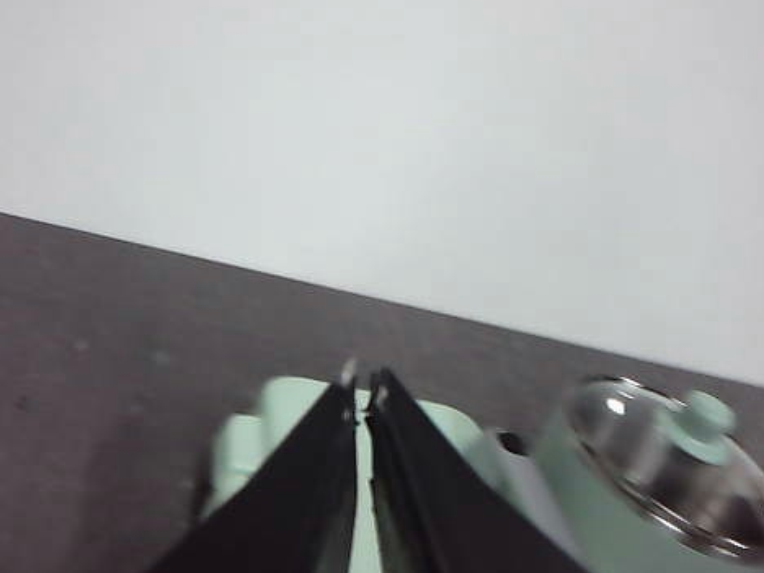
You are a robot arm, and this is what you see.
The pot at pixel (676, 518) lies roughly 36.6 centimeters from the fingertips.
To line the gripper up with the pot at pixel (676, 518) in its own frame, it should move 17.2 centimeters right and 23.1 centimeters down.
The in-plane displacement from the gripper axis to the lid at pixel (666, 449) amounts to 18.9 centimeters right and 23.0 centimeters down.
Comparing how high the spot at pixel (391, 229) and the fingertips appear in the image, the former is higher.
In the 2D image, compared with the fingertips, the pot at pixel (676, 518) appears lower.
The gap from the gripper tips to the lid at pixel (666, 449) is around 41.1 centimeters.
